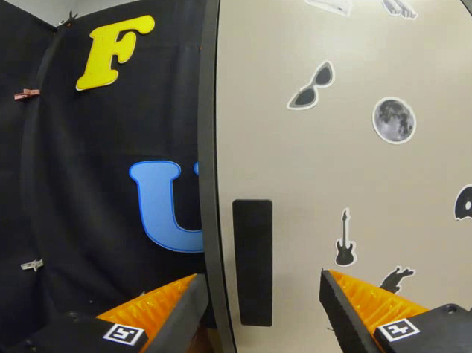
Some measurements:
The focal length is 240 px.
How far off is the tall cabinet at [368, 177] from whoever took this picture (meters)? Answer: Approx. 0.201 meters
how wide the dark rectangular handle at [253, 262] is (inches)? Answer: Approx. 1.3 inches
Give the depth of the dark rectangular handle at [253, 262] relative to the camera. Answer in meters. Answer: Approx. 0.207 meters
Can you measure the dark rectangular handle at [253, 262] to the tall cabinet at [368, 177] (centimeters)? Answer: Approx. 13.5 centimeters
